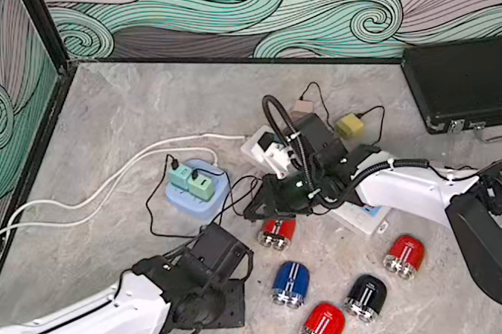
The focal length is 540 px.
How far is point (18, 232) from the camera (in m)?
0.971
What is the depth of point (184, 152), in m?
1.079
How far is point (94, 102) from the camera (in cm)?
116.6
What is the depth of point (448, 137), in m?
1.095
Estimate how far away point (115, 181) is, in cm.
102.6
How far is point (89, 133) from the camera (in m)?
1.112
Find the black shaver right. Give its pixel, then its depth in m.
(366, 299), 0.855 m
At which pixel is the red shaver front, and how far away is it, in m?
(325, 325), 0.829 m
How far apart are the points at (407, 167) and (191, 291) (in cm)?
29.9
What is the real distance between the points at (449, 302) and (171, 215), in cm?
50.4
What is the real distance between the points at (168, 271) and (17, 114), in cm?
64.9
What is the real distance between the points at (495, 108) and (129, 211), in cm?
73.5
